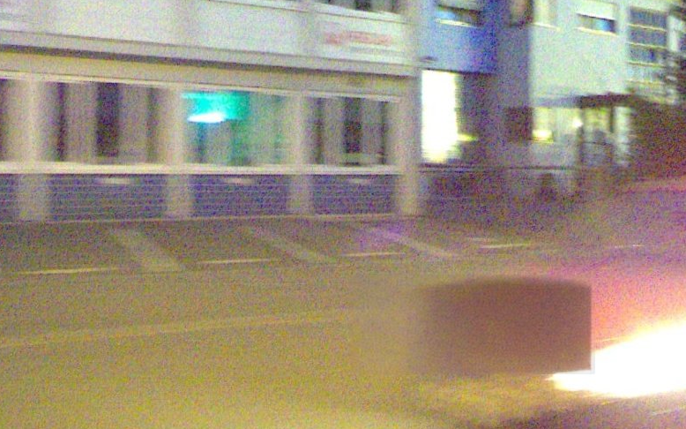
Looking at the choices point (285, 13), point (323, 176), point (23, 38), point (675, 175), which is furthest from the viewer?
point (675, 175)

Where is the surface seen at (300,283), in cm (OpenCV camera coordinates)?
(-58, 85, 1134)

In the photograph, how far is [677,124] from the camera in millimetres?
24215

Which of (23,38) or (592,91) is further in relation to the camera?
(592,91)

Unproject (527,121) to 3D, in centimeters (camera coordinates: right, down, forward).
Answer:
(749, -377, 3747)

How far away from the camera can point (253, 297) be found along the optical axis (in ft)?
33.8

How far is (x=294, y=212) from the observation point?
61.3 ft

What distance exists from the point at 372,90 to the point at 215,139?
398 cm

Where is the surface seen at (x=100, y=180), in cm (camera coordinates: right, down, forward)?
(-454, -59, 1574)

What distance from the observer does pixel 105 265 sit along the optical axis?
11585 mm

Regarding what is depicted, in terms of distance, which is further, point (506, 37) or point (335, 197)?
point (506, 37)

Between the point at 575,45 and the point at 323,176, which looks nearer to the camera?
the point at 323,176

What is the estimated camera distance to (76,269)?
1104cm

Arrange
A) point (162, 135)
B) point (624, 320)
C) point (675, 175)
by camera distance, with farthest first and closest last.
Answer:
point (675, 175) > point (162, 135) > point (624, 320)

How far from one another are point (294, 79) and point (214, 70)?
1.95 m

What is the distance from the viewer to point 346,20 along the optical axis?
1891 cm

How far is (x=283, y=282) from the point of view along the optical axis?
11.3m

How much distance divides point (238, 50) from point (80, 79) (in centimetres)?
327

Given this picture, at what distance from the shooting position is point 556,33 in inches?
1358

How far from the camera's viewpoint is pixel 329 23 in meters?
18.6

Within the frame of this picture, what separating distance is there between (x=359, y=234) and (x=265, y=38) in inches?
171

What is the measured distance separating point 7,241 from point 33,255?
1385 millimetres

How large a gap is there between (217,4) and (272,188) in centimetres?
389
